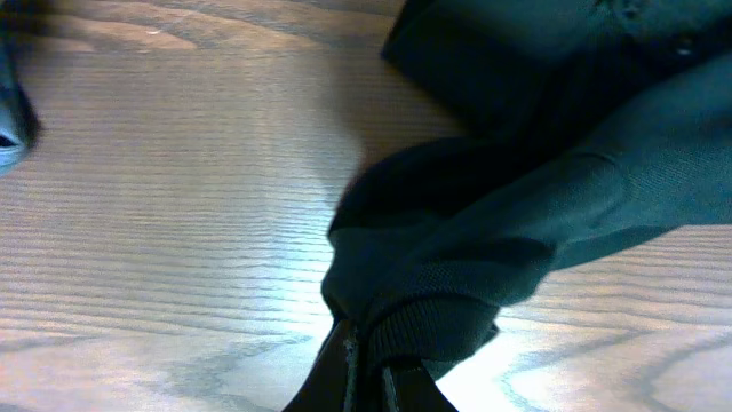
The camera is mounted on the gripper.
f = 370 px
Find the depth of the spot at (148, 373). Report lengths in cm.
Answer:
That's 25.2 centimetres.
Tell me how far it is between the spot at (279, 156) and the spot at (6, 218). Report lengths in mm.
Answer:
179 millimetres
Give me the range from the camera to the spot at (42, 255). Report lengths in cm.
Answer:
23.7 centimetres or so.
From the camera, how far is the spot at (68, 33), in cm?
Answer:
Roughly 21.4 centimetres from the viewpoint.
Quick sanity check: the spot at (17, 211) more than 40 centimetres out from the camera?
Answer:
Nope
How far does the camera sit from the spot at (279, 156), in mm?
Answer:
226 millimetres or so.
